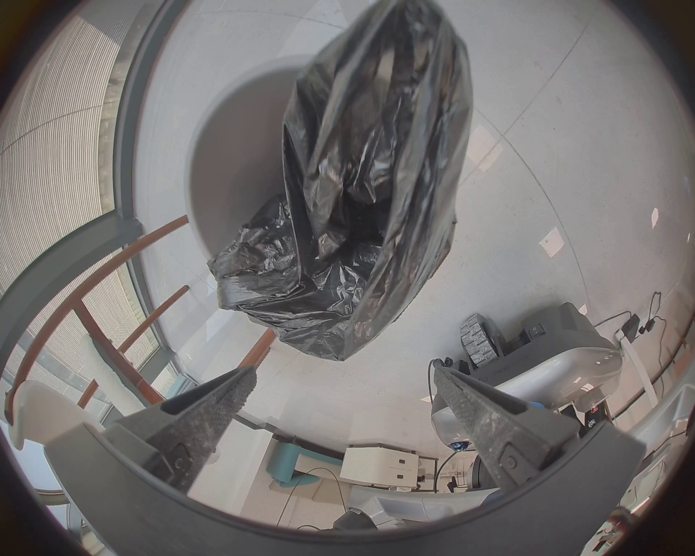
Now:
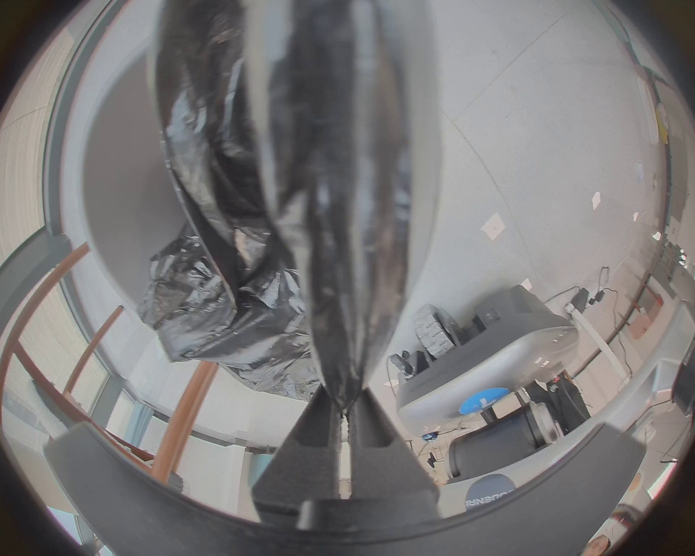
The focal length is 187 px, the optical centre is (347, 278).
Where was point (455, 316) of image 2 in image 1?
[502, 329]
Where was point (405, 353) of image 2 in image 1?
[448, 360]
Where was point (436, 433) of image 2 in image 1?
[465, 444]
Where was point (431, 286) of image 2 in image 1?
[481, 295]
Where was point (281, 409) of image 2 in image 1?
[316, 404]
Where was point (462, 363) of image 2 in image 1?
[503, 373]
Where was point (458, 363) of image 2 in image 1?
[498, 372]
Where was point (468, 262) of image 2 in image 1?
[519, 275]
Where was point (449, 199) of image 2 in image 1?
[502, 210]
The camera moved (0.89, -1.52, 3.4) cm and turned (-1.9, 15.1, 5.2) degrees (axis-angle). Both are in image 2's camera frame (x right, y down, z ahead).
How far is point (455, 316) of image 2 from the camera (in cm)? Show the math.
In image 1: (502, 329)
Lens distortion: too large to triangulate
Estimated depth ~ 47.9 cm
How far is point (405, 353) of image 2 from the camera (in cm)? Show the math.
In image 1: (448, 360)
Lens distortion: too large to triangulate
Estimated depth ~ 49.5 cm
